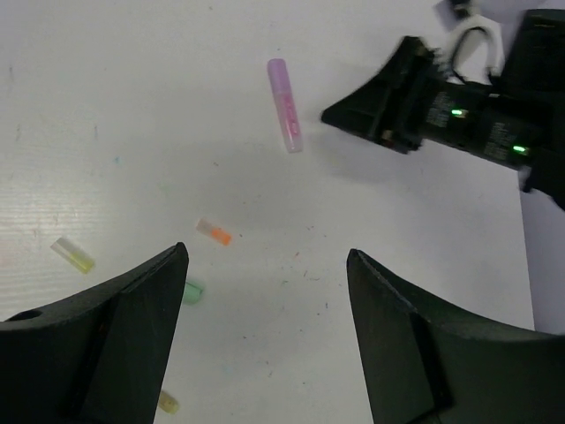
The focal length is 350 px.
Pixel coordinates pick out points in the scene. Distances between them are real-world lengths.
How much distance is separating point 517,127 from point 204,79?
0.323m

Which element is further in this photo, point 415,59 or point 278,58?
point 278,58

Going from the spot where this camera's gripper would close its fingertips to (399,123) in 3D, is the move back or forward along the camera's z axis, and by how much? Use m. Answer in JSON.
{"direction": "forward", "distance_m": 0.180}

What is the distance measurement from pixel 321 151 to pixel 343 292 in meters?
0.193

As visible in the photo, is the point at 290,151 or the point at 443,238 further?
the point at 443,238

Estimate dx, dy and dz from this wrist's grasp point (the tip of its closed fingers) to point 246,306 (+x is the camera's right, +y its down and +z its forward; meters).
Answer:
(-0.034, 0.090, 0.251)

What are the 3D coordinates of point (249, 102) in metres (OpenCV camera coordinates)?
(-0.040, -0.140, 0.429)

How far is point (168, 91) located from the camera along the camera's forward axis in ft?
1.268

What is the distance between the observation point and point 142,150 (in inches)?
14.48

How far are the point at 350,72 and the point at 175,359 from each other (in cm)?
44.6

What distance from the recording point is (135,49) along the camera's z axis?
1.230ft

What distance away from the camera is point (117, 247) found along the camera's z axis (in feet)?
1.139

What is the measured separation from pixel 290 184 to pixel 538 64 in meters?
0.271

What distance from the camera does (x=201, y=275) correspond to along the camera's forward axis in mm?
381

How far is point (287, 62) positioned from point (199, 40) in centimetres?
11.8

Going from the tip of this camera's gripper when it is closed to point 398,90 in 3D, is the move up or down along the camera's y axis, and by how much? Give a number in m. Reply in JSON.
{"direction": "up", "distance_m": 0.136}

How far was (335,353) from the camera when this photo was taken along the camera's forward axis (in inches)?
17.61

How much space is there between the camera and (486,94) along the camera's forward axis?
298mm

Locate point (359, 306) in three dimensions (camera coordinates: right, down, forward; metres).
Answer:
(0.029, 0.034, 0.127)

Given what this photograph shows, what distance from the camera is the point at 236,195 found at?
409mm

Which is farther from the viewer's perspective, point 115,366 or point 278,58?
point 278,58

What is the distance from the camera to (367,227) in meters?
0.491

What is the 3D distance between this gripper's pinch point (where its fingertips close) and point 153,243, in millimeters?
249

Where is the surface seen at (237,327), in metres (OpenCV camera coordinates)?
(-0.050, 0.129, 0.393)

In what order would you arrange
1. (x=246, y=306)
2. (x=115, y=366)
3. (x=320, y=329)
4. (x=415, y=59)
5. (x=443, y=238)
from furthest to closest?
(x=443, y=238) → (x=320, y=329) → (x=246, y=306) → (x=415, y=59) → (x=115, y=366)

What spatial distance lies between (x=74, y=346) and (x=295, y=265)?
37.2 centimetres

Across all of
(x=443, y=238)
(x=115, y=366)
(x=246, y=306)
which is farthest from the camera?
(x=443, y=238)
